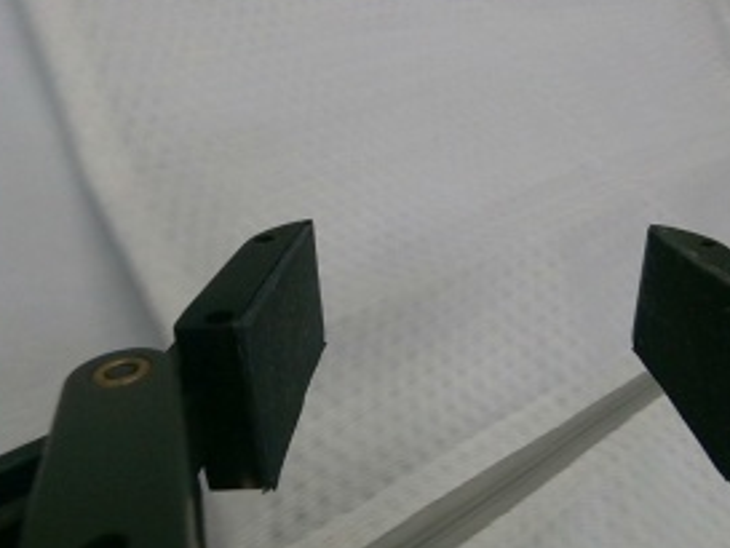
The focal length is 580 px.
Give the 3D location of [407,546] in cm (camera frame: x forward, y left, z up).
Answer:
(15.6, -1.2, -7.4)

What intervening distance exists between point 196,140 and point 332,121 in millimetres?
50

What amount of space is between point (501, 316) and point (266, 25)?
0.15 metres

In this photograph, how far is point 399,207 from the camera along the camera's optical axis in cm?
21.3

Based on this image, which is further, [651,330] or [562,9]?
[562,9]

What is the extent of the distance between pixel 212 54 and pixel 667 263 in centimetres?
18.7

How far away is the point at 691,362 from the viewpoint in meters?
0.09

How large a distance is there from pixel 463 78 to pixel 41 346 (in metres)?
0.19

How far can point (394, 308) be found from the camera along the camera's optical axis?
0.628ft

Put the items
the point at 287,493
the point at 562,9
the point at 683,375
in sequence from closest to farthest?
the point at 683,375 < the point at 287,493 < the point at 562,9

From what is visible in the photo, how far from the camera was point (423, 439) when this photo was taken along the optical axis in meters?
0.17

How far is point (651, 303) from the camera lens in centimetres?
10.1

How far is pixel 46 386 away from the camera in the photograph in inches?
6.17

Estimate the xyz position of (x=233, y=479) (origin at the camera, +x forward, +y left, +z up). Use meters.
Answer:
(0.082, 0.018, -0.028)

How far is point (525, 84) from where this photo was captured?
0.27 meters

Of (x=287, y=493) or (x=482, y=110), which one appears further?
(x=482, y=110)

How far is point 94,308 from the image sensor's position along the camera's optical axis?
169 mm

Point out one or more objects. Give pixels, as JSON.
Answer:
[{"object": "white mesh laundry bag", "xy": [450, 172]}]
